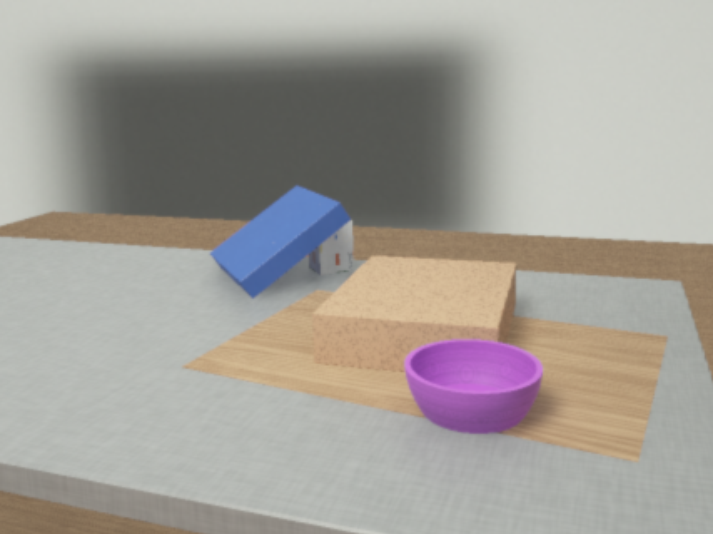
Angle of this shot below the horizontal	16°
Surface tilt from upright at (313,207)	58°
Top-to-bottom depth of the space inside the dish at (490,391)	3.8 centimeters
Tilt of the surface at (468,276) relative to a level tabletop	0°
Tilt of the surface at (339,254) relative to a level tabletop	90°
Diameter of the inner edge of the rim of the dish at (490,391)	10.9 centimeters
